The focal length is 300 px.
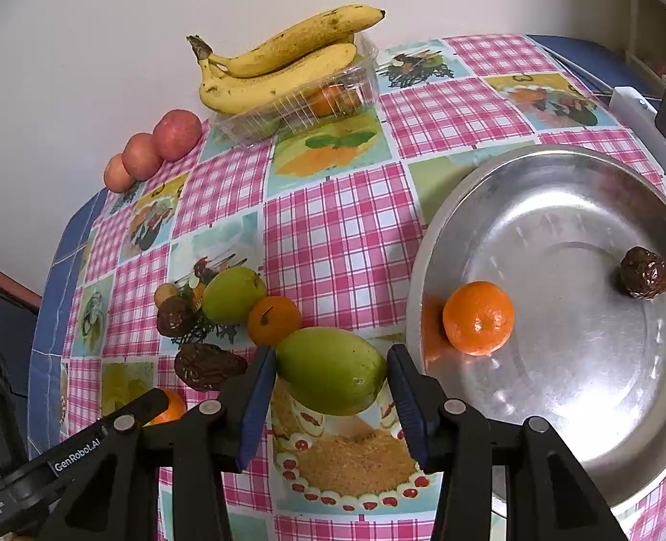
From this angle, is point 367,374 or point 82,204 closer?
point 367,374

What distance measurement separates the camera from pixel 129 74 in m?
0.308

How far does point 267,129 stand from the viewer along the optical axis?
0.285m

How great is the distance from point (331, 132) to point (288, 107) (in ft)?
0.165

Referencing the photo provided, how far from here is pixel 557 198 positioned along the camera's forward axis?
0.525 feet

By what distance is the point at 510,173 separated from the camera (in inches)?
6.31

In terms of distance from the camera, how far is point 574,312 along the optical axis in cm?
13.7

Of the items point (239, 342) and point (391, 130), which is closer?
point (239, 342)

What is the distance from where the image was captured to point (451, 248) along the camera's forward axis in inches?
6.36

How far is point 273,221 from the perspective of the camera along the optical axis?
0.791 ft

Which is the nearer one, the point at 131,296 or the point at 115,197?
the point at 131,296

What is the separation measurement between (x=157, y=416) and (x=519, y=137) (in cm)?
35.7

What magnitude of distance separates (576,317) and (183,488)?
206mm

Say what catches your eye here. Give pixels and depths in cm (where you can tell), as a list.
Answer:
- steel tray [570,215]: 15.5 cm
- bananas [282,67]

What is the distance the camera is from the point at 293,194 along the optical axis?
242 mm

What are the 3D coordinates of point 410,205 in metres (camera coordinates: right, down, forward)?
(0.055, -0.046, 0.202)

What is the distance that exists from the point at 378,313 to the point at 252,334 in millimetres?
81

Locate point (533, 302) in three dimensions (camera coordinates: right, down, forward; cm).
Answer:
(12.4, 1.9, 15.0)
